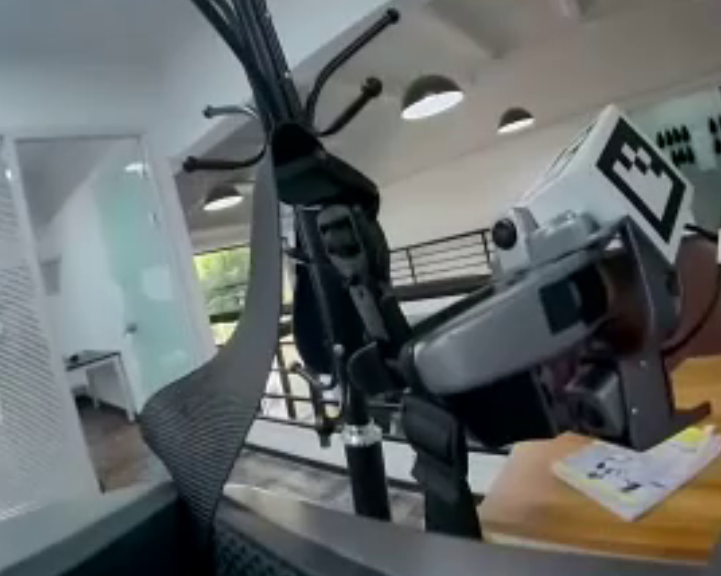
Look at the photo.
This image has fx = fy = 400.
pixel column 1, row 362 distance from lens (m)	1.4
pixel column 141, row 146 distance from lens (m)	2.4
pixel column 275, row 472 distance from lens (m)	2.4
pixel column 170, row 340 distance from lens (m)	2.6
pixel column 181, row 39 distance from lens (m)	2.3
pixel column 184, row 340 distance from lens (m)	2.5
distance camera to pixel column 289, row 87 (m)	0.5
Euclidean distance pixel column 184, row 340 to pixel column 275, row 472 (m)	1.1
